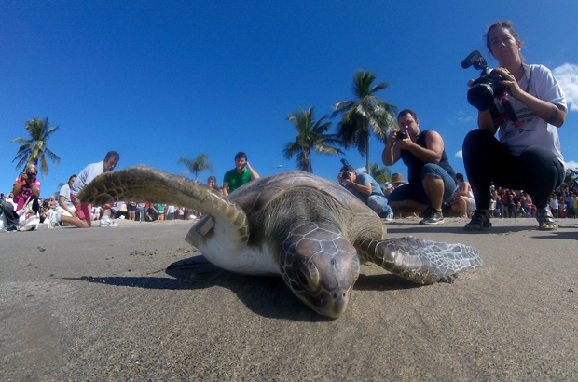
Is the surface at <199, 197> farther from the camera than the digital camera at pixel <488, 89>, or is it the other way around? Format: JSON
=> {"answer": "digital camera at pixel <488, 89>"}
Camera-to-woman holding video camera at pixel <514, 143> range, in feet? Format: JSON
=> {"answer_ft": 6.2}
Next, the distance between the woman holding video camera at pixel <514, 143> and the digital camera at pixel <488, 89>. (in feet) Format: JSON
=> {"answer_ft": 1.2}
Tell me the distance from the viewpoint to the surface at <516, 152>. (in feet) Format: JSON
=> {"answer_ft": 6.1}
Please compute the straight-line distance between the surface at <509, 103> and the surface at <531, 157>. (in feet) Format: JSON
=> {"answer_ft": 0.9}
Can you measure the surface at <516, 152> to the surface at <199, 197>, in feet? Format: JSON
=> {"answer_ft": 5.5}
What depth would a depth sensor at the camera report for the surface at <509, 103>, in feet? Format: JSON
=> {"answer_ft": 5.8}
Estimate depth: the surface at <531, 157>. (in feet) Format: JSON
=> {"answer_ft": 5.7}
